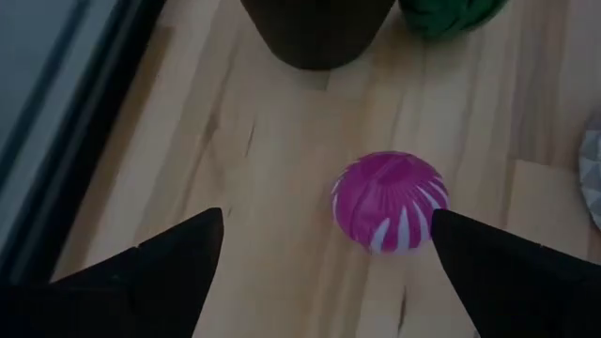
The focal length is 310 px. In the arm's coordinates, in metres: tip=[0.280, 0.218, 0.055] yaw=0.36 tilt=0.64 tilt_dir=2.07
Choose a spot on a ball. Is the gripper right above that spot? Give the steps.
Ball: at (390, 201)
Where the gripper would land: (333, 238)
Offset right in the picture: about 0.025 m
Offset up in the picture: about 0.013 m
Picture right, in the arm's axes = (cos(yaw), sin(yaw)) = (cos(0.36), sin(0.36)) = (0.936, 0.352)
Picture up, in the arm's axes = (-sin(yaw), cos(yaw)) = (-0.352, 0.936)
Move = offset right * picture right + offset up * picture up = 0.025 * (0.936, 0.352) + 0.013 * (-0.352, 0.936) = (0.019, 0.021) m
Target = tip + move = (0.280, 0.218) + (0.019, 0.021) = (0.299, 0.239) m
Distance to move = sqrt(0.019^2 + 0.021^2) = 0.028 m
Lined up (within 0.02 m)? 0.028 >= 0.02, so no
